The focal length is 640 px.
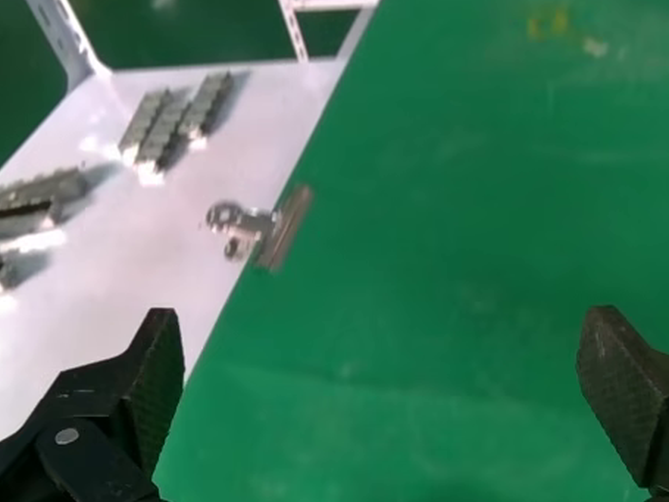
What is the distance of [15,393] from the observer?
0.546 m

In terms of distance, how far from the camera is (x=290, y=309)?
37.6cm

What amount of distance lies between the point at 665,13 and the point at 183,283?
462 mm

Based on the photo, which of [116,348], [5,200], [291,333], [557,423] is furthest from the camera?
[5,200]

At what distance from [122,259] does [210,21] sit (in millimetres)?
2506

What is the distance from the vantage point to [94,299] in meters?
0.604

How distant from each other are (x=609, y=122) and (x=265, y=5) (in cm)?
269.5

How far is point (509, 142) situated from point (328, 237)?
0.143m

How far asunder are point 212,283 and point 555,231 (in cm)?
32.1

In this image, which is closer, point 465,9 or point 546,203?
point 546,203

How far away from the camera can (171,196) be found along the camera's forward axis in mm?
688

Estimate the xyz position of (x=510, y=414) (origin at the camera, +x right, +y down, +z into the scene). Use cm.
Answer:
(8.4, 7.8, 30.1)

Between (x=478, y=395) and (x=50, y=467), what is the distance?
245 millimetres

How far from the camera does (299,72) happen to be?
807mm

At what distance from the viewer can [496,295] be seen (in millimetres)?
353

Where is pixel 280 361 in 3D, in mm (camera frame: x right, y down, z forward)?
(-30, 61, 351)

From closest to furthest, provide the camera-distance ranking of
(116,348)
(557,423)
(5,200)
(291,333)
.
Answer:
(557,423)
(291,333)
(116,348)
(5,200)

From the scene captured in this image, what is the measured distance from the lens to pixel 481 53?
523 millimetres

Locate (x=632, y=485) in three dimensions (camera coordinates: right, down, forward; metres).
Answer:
(0.128, 0.100, 0.267)

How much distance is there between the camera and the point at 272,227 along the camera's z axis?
0.428m

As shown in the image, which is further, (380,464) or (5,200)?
(5,200)

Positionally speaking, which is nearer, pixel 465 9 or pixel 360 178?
pixel 360 178

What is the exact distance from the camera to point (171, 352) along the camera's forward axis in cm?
14.6
